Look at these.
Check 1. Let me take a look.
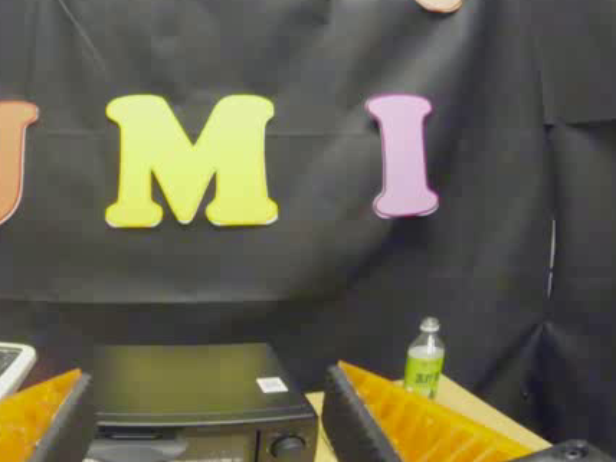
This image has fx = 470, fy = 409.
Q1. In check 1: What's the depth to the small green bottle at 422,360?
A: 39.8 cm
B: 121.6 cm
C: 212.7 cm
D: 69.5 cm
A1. D

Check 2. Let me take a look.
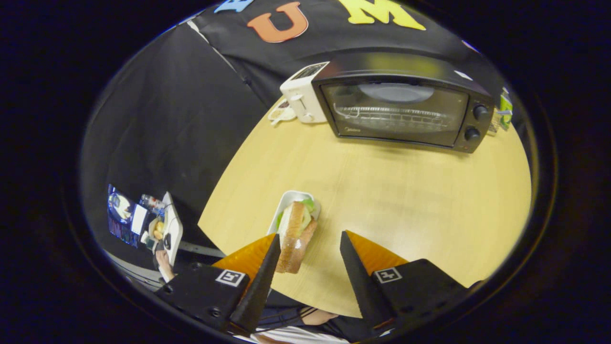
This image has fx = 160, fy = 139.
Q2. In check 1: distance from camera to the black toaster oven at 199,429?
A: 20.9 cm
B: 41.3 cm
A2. B

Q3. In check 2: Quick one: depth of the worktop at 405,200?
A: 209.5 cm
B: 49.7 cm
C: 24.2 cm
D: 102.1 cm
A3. C

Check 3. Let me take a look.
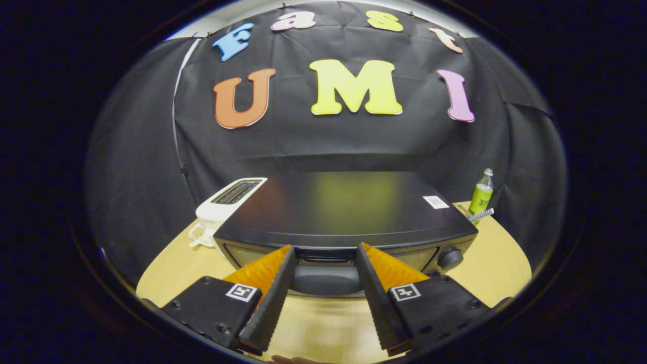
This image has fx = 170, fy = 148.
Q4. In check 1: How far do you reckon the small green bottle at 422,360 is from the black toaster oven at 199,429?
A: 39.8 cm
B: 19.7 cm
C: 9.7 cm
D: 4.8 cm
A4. A

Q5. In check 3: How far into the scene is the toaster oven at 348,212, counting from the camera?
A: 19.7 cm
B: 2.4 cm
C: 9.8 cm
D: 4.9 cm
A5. A

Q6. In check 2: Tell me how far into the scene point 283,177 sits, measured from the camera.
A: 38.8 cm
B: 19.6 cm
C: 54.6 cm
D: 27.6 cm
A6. A

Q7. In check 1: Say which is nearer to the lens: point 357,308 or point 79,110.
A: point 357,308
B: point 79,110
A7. B

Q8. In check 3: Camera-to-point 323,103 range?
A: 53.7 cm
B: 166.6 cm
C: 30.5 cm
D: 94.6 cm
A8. A

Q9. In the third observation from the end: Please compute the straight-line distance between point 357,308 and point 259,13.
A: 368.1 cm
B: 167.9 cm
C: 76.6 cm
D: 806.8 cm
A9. C

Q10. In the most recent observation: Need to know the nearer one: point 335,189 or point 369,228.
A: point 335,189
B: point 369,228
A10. B

